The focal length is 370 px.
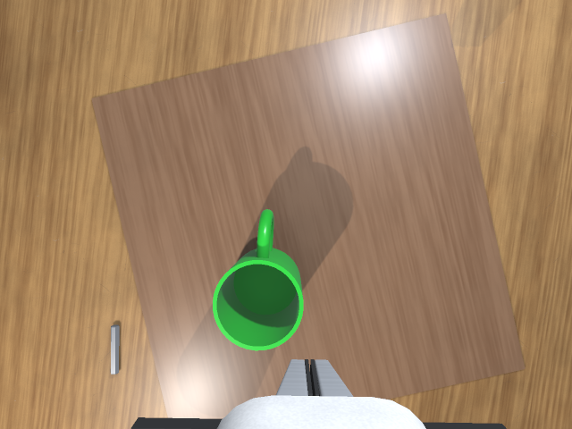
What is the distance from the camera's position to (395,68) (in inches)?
13.78

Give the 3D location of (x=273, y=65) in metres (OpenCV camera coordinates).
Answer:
(-0.012, -0.140, 0.352)

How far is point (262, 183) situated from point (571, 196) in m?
0.291

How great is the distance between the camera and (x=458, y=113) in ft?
1.148

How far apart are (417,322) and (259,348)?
0.544 feet

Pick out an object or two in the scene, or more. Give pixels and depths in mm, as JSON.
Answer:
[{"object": "mug", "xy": [260, 295], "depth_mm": 353}]

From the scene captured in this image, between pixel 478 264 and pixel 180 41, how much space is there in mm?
352

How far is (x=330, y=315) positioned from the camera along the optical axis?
35.6cm

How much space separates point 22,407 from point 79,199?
8.30 inches

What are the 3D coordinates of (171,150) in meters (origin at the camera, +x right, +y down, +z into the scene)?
(-0.109, -0.061, 0.355)

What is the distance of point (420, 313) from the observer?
355 mm

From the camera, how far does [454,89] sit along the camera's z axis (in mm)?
350

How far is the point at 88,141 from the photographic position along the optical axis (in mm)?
358

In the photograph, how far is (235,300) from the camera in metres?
0.341

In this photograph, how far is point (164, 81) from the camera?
35.4 cm
